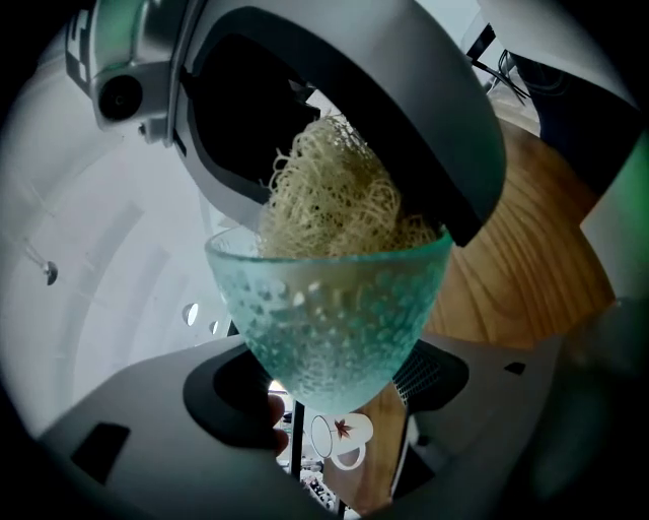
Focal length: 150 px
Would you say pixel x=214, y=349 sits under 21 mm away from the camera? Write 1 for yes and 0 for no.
0
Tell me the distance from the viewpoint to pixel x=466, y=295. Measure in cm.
16.4 cm
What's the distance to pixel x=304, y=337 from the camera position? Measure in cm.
4.3 cm
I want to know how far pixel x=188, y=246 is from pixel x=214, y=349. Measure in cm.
375.2 cm
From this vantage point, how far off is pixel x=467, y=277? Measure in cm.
17.0 cm
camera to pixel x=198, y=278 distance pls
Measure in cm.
333.9 cm
